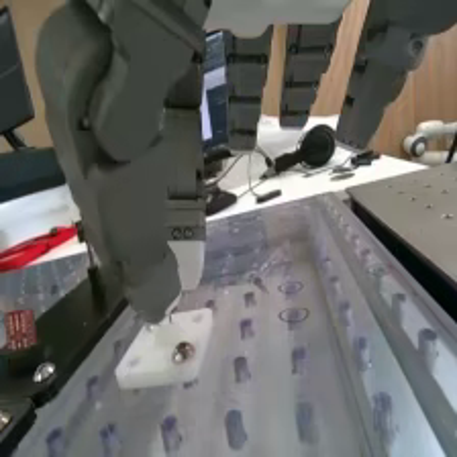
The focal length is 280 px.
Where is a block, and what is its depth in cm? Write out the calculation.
Position in the image: (170, 349)
Edges: (122, 357), (209, 343)
Size in pixels = √((209 - 122)² + (357 - 343)²) = 88 px
Physical size ≈ 4.3 cm
Depth = focal length · physical size / size in pixels = 280 · 4.3 / 88 = 13.7 cm
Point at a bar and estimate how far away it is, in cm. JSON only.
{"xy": [74, 351], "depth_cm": 15.5}
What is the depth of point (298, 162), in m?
0.935
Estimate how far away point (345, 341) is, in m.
0.120
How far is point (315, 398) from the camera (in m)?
0.101
